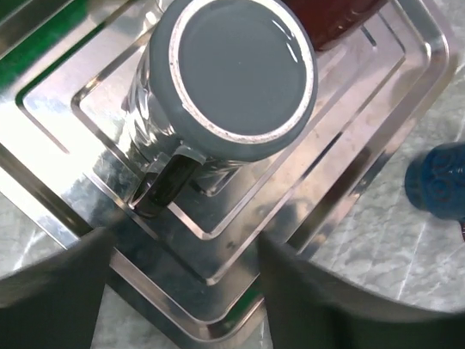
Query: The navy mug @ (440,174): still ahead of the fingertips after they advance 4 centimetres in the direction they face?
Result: Yes
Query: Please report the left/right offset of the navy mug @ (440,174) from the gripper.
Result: 19 centimetres right
